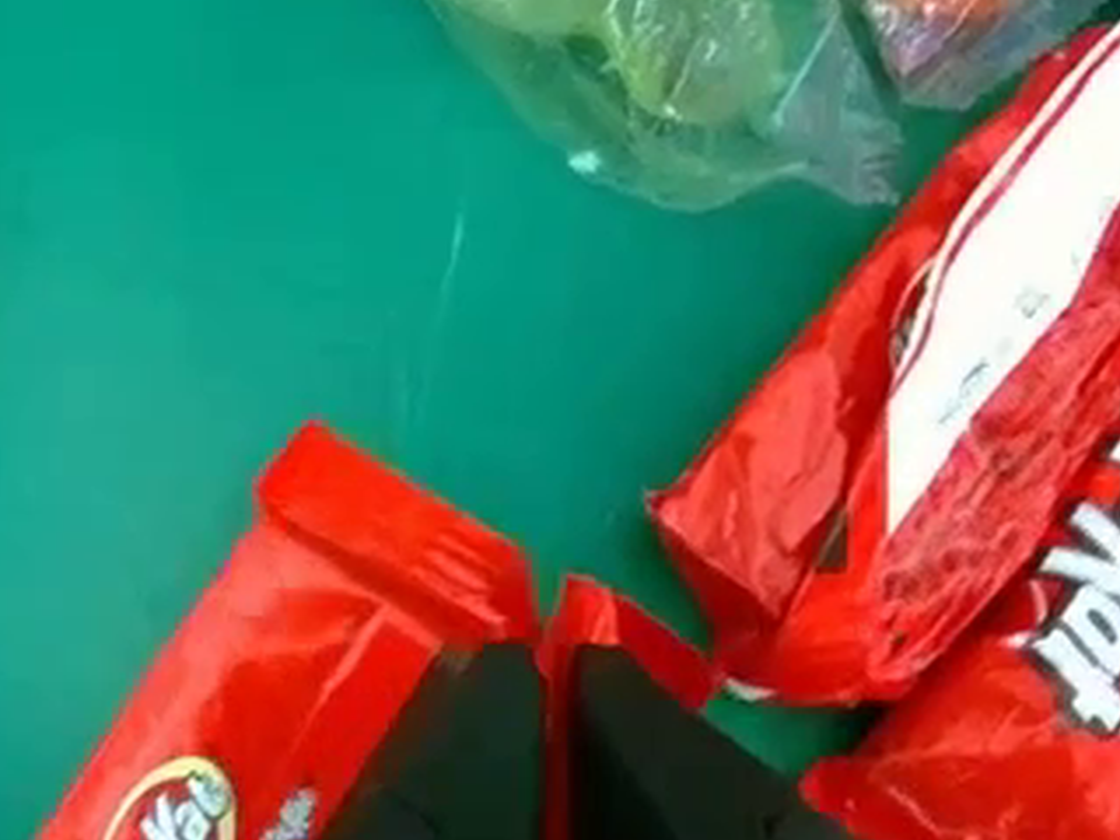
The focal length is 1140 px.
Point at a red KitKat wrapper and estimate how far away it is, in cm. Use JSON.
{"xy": [1065, 775], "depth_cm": 11.1}
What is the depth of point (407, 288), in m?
0.13
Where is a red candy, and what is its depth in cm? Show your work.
Location: (855, 519)
Opposite edges: (861, 263), (1087, 457)
Apparent size = sqrt((1087 - 861)**2 + (457 - 263)**2) = 298 px
Physical size ~ 3.2 cm
Distance from the camera = focal length * physical size / apparent size = 1140 * 3.2 / 298 = 12.2 cm
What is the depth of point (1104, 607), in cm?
11.4
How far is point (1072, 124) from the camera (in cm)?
12.4
